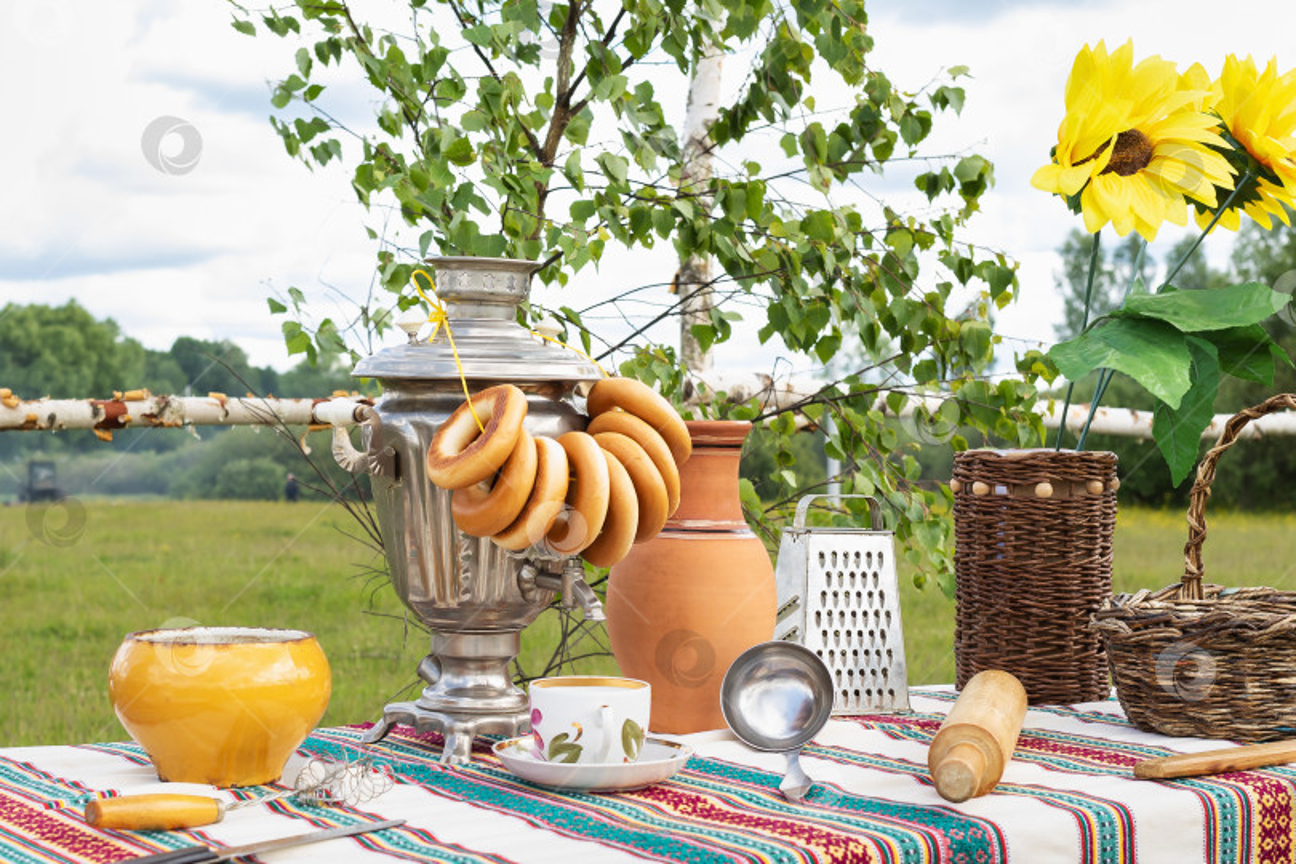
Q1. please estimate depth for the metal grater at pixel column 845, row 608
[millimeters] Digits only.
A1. 1935

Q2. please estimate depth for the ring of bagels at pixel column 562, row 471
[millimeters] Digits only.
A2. 1619

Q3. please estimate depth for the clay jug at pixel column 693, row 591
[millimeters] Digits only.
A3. 1797

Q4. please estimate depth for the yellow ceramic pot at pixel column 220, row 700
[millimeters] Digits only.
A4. 1567

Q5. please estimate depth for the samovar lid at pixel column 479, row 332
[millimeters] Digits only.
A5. 1771

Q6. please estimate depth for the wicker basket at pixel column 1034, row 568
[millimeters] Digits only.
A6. 1959

